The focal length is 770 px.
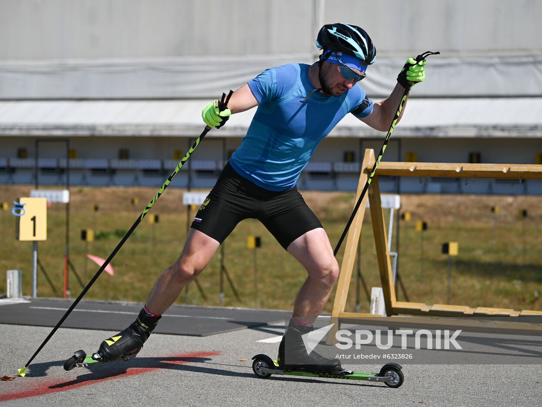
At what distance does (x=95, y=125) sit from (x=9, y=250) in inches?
592

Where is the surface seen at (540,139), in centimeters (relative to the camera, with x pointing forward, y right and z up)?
(2812, 973, 231)

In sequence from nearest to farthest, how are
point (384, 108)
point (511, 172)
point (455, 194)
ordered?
point (384, 108)
point (511, 172)
point (455, 194)

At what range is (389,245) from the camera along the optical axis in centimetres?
750

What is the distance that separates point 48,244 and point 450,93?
56.3 ft

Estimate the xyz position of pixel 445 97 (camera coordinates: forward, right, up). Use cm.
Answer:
(2940, 662, 402)

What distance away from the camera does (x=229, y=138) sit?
30.5 m

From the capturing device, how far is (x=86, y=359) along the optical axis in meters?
4.72

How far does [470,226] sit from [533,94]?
32.5ft

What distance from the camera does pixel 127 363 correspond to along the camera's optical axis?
17.9 ft

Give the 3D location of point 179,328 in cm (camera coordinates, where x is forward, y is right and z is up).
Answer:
(731, -87, -118)

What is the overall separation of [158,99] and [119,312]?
24.7 m

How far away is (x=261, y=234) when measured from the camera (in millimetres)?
19655

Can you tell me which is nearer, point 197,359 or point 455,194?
point 197,359

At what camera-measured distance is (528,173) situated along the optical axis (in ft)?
20.4

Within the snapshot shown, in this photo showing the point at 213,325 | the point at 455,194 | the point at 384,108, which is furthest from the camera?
the point at 455,194

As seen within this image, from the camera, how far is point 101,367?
5.25 metres

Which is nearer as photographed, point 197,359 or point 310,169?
point 197,359

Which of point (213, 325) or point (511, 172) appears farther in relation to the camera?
point (213, 325)

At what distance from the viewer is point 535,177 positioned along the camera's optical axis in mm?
6206

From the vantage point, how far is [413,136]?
28.1m

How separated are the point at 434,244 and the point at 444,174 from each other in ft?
38.1

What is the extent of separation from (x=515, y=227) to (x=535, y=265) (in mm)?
5959
